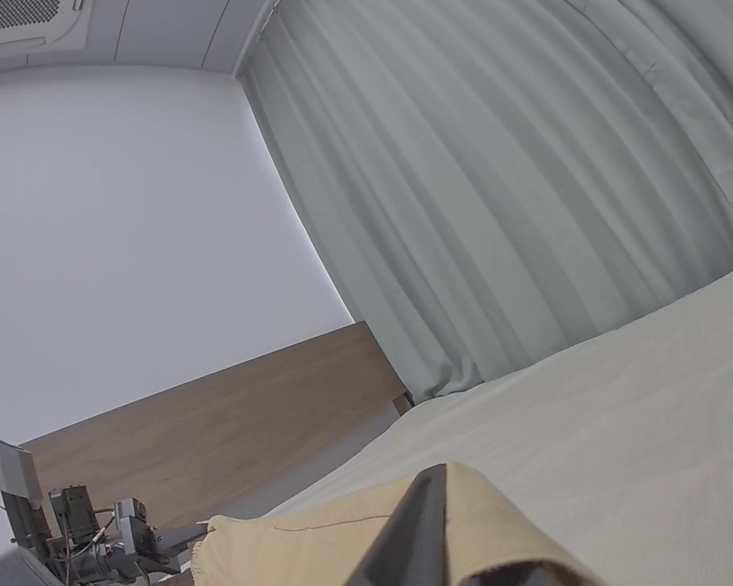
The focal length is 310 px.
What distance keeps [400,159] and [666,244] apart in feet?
3.23

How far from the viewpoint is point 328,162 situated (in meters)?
1.46

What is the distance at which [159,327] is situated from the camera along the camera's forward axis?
3.672ft

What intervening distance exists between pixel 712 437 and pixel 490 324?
36.65 inches

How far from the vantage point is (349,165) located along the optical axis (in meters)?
1.39

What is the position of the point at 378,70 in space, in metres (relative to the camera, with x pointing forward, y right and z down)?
(1.171, 0.007, -0.928)

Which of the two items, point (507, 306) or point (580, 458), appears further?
point (507, 306)

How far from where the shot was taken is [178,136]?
5.161 ft

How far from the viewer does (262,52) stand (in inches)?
70.40

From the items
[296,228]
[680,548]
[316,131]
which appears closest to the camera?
[680,548]

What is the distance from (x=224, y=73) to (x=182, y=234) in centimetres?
148.8

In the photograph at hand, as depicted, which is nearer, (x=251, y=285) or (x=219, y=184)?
(x=251, y=285)

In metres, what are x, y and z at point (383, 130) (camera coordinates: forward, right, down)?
(1.209, 0.044, -0.658)

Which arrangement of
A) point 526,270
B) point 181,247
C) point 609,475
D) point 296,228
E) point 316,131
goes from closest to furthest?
point 609,475 < point 526,270 < point 181,247 < point 316,131 < point 296,228

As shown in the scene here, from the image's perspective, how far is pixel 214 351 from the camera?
1.18 m

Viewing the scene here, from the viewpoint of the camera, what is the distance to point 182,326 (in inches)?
45.90

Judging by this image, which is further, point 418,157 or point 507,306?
point 418,157

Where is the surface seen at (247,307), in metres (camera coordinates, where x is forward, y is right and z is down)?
(1.344, -0.508, 0.057)

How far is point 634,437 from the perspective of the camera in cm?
25.3

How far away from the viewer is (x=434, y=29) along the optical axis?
93.9cm

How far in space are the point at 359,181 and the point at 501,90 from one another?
710 mm

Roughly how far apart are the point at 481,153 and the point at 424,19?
2.018 feet

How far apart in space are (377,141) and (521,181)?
0.67 meters
